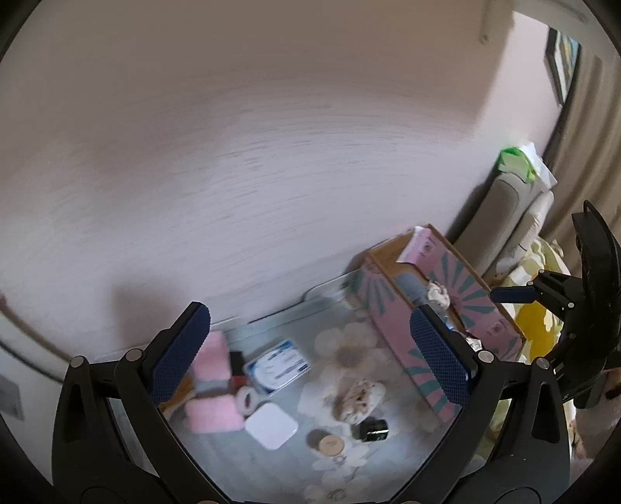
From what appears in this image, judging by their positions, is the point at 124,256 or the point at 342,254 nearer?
the point at 124,256

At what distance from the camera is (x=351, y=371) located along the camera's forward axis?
1.126 feet

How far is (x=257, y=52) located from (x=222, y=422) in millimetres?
395

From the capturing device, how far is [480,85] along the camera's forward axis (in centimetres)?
25.4

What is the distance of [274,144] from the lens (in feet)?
0.629

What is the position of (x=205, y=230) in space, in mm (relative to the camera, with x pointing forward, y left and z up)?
(215, 100, 16)

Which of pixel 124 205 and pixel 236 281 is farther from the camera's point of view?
pixel 236 281

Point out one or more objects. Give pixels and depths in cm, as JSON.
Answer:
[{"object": "table", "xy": [280, 322], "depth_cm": 38.2}]

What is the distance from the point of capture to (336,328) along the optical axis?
15.46 inches

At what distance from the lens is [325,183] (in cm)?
25.5

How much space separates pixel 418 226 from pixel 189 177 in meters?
0.412

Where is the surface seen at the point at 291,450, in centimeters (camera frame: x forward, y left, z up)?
(24.6, 2.5, -28.3)

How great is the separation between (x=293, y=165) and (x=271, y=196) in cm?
3.7

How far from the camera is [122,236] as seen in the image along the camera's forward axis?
166 millimetres

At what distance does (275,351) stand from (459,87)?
18.55 inches

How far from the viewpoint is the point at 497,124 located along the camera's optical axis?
1.242 feet

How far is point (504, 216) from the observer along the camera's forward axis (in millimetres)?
461
